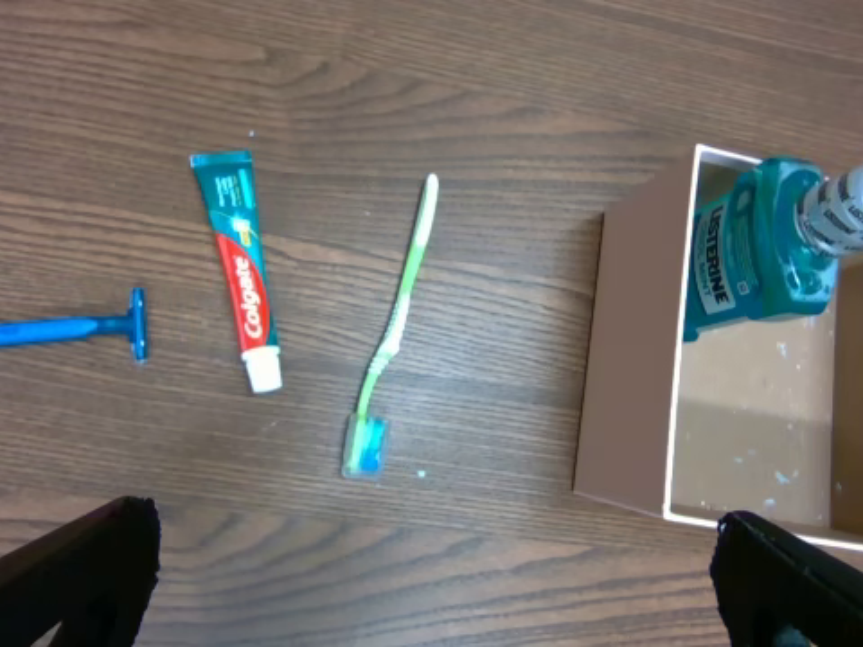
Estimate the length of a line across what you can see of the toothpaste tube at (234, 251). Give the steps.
Actual size ≈ 14.2 cm
Edge pixels: (220, 154), (256, 392)
Apparent size = sqrt((256 - 220)^2 + (392 - 154)^2) = 241 px
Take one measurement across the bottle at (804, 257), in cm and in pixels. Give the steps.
Actual size ≈ 7.2 cm
Edge pixels: (783, 159), (816, 312)
Apparent size = sqrt((816 - 783)^2 + (312 - 159)^2) = 157 px
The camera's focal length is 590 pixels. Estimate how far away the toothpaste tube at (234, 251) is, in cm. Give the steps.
Distance = focal length * actual size / apparent size = 590 * 14.2 / 241 = 34.8 cm
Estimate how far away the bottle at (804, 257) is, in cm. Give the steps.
Distance = focal length * actual size / apparent size = 590 * 7.2 / 157 = 27.1 cm
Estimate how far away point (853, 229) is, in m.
0.23
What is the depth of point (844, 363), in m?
0.40
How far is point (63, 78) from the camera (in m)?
0.34
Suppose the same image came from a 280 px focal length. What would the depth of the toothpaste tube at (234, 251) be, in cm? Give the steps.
Distance = focal length * actual size / apparent size = 280 * 14.2 / 241 = 16.5 cm
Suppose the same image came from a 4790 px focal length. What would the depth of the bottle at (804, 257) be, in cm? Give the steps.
Distance = focal length * actual size / apparent size = 4790 * 7.2 / 157 = 219.7 cm
